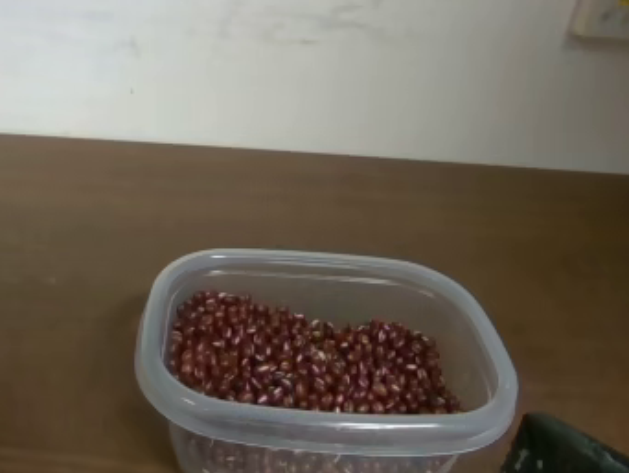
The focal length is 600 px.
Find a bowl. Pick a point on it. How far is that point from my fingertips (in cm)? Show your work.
Where the fingertips would meet: pixel (225, 437), depth ≈ 9.5 cm
Bowl: pixel (278, 455), depth ≈ 24.4 cm
Ahead = object depth − fingertip depth = 24.4 − 9.5 = 14.9 cm
Right of the fingertips ≈ 2.1 cm
Down from the fingertips ≈ 6.2 cm
Straight-line distance = √(ahead² + right² + down²) = √(14.9² + 2.1² + 6.2²) = 16.3 cm
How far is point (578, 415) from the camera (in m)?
0.34
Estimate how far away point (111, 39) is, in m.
0.58
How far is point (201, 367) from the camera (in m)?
0.27
